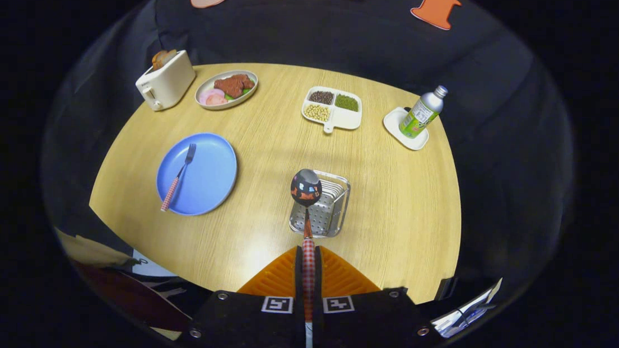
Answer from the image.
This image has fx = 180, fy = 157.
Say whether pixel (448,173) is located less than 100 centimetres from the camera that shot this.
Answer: yep
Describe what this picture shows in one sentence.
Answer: A gripper holds a utensil with a rounded, shiny head over a light wooden table set with a toaster, plates of food, a divided tray, a bottle and a metal basket.
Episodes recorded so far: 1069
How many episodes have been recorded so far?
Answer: So far, 1069 episodes have been recorded.
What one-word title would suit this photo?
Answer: Tabletop
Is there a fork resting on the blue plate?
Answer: Yes, a fork is lying on the blue plate.
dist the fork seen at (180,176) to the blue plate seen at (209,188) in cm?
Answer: 8.2
